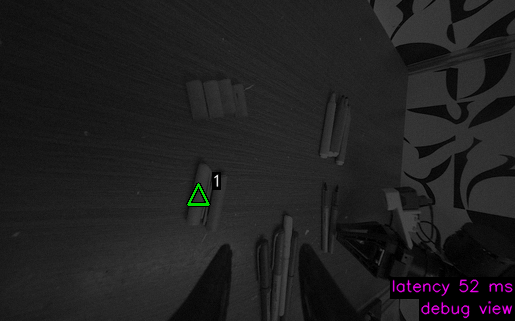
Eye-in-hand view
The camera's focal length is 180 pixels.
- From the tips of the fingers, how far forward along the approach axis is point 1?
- About 3.4 in
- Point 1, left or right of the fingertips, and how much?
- Left 2.6 in
